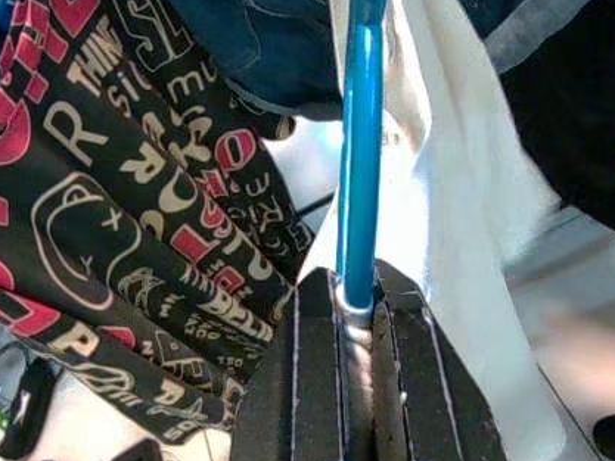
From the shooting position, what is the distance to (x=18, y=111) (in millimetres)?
397

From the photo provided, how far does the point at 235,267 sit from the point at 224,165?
0.114 m

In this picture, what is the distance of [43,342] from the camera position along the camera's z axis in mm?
447

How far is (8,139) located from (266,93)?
258 mm

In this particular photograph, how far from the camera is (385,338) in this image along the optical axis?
0.085 meters

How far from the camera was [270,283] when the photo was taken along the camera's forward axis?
0.744 meters

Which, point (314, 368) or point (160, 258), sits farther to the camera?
point (160, 258)

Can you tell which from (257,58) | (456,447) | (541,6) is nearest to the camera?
(456,447)

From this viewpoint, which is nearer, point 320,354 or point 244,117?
point 320,354

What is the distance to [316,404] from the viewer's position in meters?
0.073

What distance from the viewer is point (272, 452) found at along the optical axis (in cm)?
6.8

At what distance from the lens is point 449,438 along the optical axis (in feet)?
0.228

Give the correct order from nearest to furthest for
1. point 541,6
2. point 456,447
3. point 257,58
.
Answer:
point 456,447 → point 541,6 → point 257,58

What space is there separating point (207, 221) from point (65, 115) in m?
0.205

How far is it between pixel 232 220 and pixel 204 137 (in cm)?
10.9

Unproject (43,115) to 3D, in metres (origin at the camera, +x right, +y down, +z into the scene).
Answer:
(-0.185, -0.081, 0.416)

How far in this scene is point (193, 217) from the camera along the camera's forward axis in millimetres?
591

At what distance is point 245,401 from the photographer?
7.7cm

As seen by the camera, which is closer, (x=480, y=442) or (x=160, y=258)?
(x=480, y=442)

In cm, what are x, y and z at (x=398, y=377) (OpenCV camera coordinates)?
(1.2, 1.9, 7.7)

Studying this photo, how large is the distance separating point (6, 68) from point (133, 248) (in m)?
0.181

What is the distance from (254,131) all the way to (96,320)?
0.290m

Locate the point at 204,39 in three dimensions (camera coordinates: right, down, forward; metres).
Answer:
(-0.094, -0.175, 0.541)
